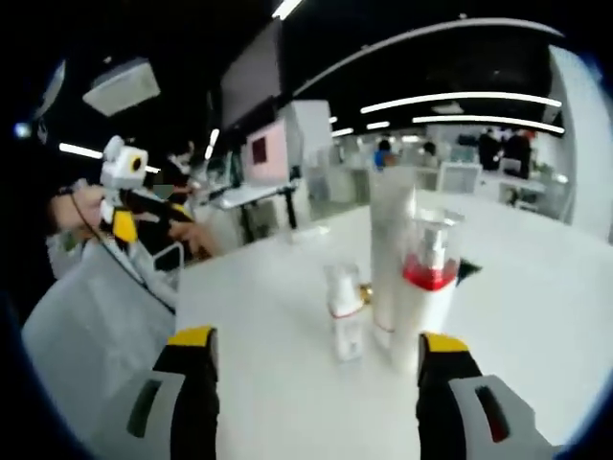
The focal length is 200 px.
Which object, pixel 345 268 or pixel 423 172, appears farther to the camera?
pixel 423 172

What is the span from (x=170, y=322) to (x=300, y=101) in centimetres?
495.0

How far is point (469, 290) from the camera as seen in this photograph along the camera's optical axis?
10.20 inches

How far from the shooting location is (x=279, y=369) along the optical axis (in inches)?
7.92

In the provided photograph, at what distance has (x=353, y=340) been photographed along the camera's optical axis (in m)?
0.183

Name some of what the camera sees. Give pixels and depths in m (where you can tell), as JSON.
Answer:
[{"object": "pump bottle", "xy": [421, 305], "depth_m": 0.135}, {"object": "mesh chair", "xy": [86, 355]}, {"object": "tube", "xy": [392, 251], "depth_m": 0.172}, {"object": "small bottle", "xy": [344, 324], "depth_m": 0.173}]

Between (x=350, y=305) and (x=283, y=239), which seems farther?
(x=283, y=239)

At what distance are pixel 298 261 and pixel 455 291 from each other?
0.327 m

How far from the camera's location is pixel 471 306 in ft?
0.751

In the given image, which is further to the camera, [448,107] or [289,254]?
[448,107]

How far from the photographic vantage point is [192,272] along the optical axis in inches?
18.33

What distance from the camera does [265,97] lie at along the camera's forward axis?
521 millimetres

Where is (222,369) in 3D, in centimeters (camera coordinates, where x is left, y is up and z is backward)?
(12.2, -16.5, -19.9)

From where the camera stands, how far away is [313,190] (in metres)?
4.272

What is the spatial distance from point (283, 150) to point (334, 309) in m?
0.641

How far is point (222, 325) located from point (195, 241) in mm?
1526

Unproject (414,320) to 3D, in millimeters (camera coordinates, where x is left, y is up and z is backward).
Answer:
(-79, -67, -145)

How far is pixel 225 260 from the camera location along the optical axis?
1.683 feet
